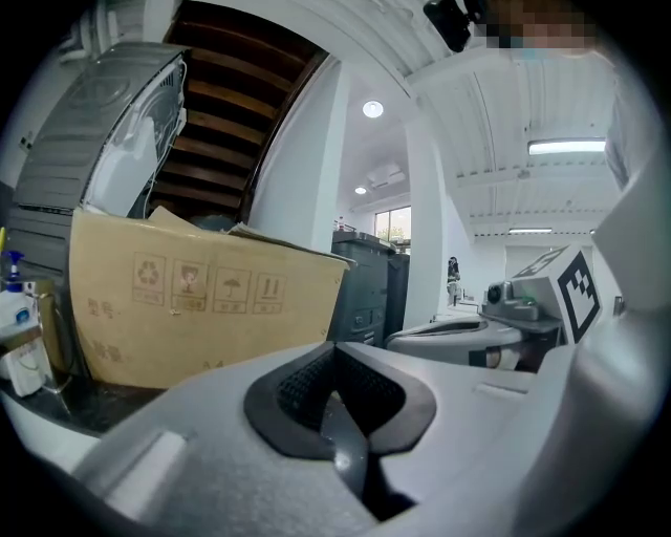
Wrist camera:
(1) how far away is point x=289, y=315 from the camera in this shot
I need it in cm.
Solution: approximately 28.1 centimeters
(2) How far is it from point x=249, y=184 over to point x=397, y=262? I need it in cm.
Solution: approximately 176.9 centimeters
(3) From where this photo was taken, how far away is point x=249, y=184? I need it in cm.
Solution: approximately 151.9 centimeters
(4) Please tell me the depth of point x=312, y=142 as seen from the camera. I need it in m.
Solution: approximately 0.713 meters
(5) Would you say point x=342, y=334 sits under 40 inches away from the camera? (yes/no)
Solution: yes
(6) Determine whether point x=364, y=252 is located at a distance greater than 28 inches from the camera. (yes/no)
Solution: yes
